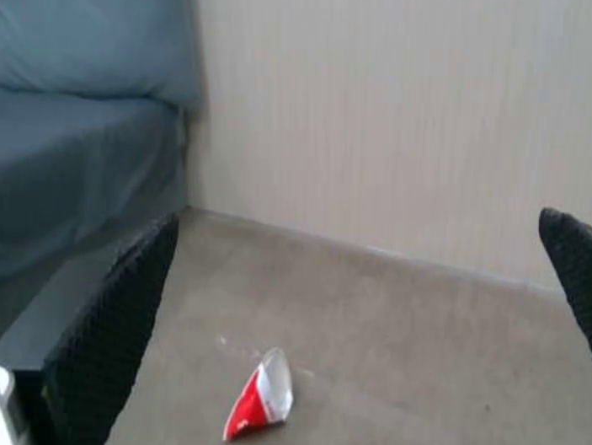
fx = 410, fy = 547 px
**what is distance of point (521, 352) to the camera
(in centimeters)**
about 84.5 cm

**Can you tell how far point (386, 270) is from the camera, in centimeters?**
about 110.9 cm

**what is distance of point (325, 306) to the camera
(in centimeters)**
about 98.6 cm

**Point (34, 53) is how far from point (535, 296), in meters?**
about 1.418 m

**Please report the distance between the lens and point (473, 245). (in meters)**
about 1.057 m

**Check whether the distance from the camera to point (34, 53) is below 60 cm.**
no

